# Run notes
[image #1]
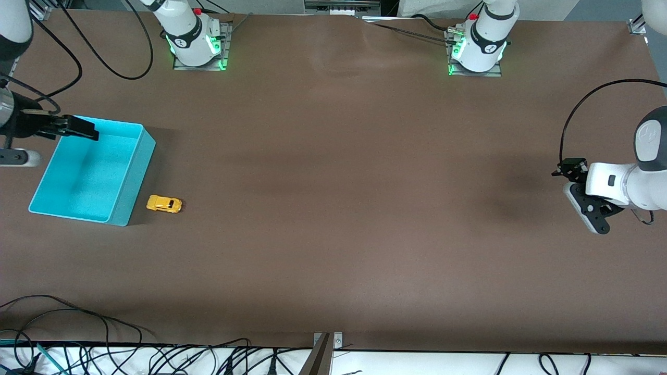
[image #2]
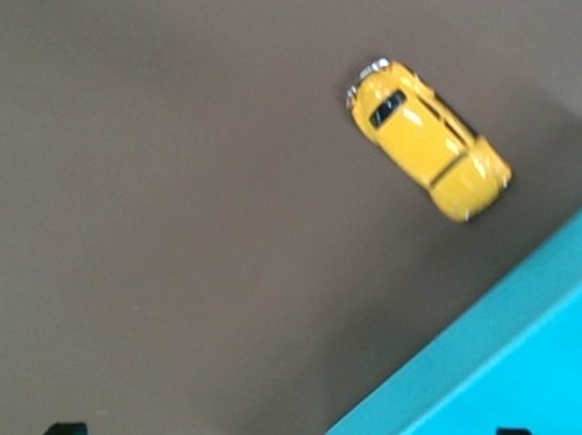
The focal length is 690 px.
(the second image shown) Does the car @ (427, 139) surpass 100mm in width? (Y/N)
N.
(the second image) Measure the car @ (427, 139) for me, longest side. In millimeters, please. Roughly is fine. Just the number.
111
